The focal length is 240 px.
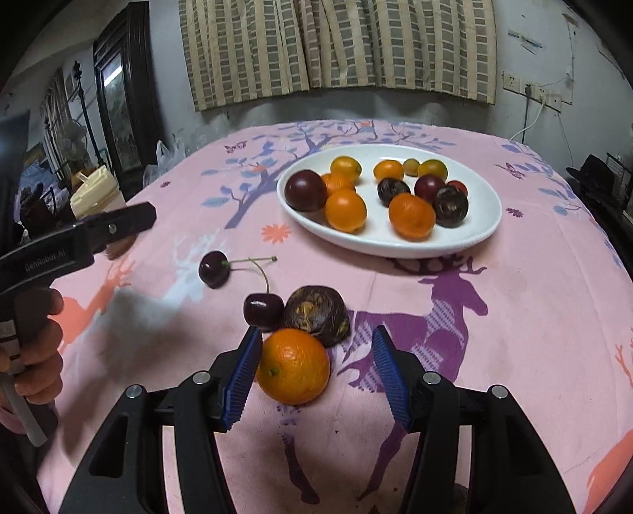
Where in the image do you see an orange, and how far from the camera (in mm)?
(294, 366), 112 mm

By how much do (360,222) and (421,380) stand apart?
154mm

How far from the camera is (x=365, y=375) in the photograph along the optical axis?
13.6 cm

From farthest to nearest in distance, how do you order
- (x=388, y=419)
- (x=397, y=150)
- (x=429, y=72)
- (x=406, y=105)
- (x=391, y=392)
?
1. (x=406, y=105)
2. (x=429, y=72)
3. (x=397, y=150)
4. (x=388, y=419)
5. (x=391, y=392)

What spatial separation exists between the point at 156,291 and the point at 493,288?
1.000 feet

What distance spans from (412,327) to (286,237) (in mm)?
144

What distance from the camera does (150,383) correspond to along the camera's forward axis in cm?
13.6

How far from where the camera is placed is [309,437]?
11.1 centimetres

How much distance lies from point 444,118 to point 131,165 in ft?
6.058

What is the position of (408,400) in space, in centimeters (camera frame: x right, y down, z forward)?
(3.0, 4.3, 6.8)

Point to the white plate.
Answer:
[475, 233]

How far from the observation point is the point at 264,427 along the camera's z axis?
11.7 cm

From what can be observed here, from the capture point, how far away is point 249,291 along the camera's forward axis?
19.2 cm

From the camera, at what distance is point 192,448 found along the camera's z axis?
0.043m

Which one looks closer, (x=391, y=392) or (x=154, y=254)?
(x=391, y=392)

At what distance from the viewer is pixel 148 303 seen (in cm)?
19.2

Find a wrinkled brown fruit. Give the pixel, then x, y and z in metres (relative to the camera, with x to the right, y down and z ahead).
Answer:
(317, 315), at (-0.001, 0.028, 0.145)

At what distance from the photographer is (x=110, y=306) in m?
0.194

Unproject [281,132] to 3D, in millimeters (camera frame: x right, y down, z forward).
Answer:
(-91, -345, 542)

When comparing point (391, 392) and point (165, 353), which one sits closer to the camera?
point (391, 392)
